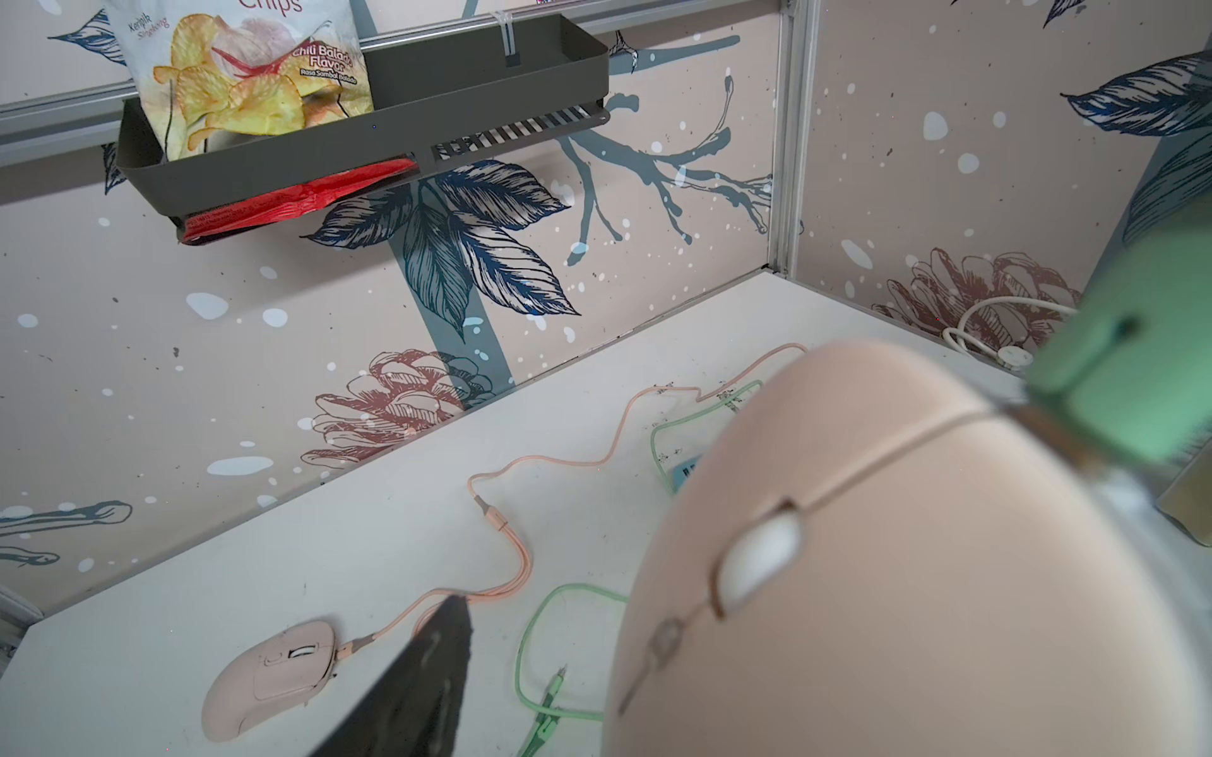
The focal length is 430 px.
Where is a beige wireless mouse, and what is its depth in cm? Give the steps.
Position in the image: (275, 676)
Edge pixels: (251, 648), (283, 710)
Apparent size = √((283 - 251)² + (710 - 648)²) = 70 px
Actual size ≈ 5.7 cm
Distance from the camera = focal length · actual size / apparent size = 430 · 5.7 / 70 = 35.0 cm
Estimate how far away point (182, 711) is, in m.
0.379
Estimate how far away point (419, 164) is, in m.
0.376
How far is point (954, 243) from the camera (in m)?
0.584
